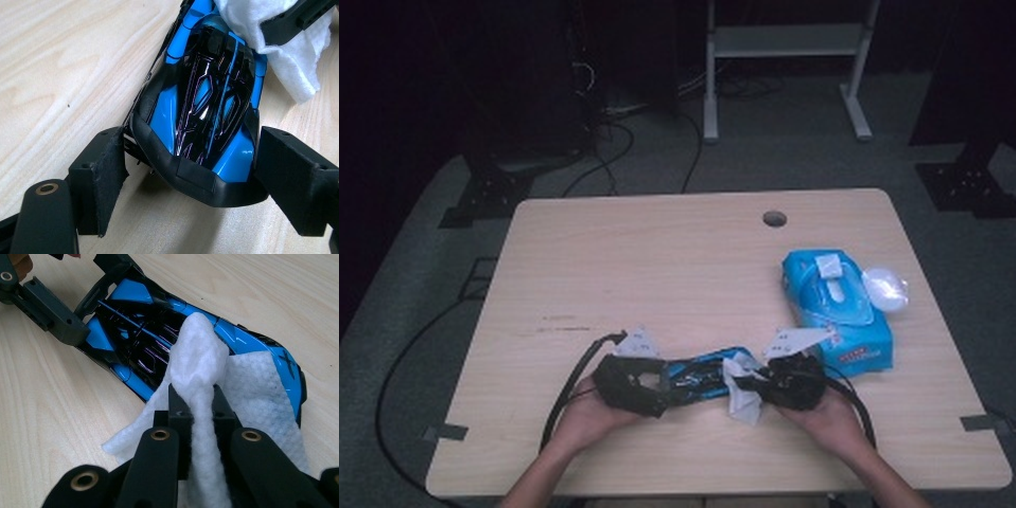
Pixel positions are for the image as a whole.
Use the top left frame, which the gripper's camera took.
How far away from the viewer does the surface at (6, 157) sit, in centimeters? 12.0 cm
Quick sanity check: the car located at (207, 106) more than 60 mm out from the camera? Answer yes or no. Yes
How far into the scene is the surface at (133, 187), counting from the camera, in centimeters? 12.2 cm
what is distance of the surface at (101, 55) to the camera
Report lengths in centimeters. 16.1 cm
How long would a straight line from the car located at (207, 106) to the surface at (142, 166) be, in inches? 2.1 in
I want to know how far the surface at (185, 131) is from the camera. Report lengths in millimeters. 88 mm
